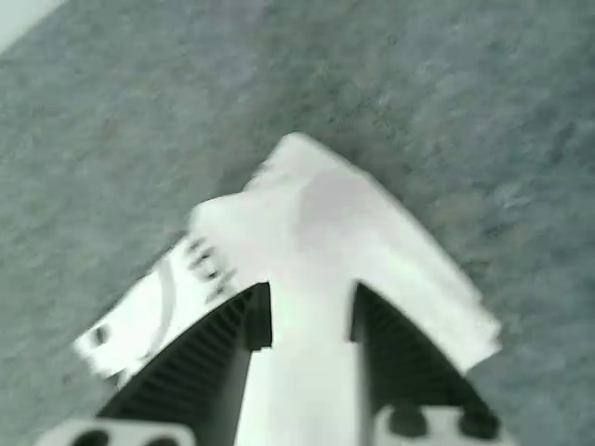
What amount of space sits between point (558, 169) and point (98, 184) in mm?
253

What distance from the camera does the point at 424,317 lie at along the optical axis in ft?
0.68

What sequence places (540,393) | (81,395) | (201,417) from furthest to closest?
(81,395)
(540,393)
(201,417)

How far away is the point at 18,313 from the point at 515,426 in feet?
0.89

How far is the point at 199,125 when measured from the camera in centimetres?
24.4

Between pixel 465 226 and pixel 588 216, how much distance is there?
0.06m

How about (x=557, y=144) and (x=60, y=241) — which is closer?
(x=557, y=144)

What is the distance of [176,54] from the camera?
0.25 metres

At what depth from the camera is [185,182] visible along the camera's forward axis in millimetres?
240

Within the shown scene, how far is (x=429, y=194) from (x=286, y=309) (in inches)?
3.83

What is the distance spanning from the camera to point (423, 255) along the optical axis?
21.2 cm

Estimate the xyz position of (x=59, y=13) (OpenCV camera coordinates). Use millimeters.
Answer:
(-150, -134, 267)

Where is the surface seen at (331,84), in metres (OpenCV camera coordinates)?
(0.020, -0.079, 0.239)

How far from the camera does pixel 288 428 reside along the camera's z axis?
0.21m

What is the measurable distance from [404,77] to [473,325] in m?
0.14

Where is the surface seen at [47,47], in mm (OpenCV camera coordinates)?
(-156, -111, 264)

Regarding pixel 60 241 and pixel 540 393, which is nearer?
pixel 540 393

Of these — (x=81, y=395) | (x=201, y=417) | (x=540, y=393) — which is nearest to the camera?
(x=201, y=417)

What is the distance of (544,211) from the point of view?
0.22 meters

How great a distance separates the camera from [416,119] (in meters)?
0.23

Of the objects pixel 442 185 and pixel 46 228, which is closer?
pixel 442 185

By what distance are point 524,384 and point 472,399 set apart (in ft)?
0.50

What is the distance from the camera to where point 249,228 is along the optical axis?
0.22 metres
